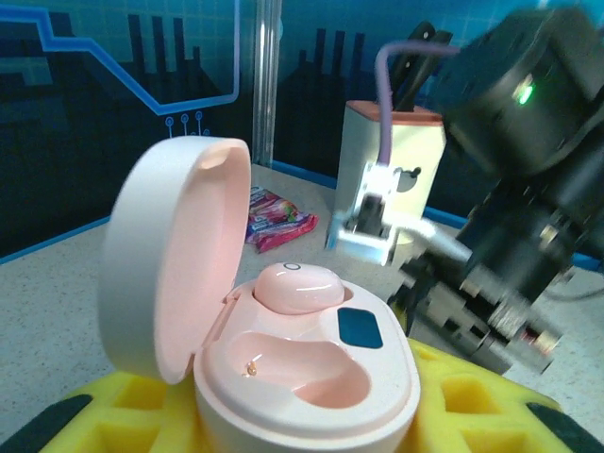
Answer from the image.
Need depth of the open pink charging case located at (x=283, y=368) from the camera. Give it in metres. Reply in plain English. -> The open pink charging case located at (x=283, y=368) has a depth from the camera of 0.06 m.
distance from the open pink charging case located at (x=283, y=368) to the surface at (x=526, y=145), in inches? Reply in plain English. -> The segment joining the open pink charging case located at (x=283, y=368) and the surface at (x=526, y=145) has a length of 7 in.
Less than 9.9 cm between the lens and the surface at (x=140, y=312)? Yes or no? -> yes
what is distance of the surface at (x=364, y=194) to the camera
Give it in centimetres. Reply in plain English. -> The surface at (x=364, y=194) appears at a camera distance of 20 cm.
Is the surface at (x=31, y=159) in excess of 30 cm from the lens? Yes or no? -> yes
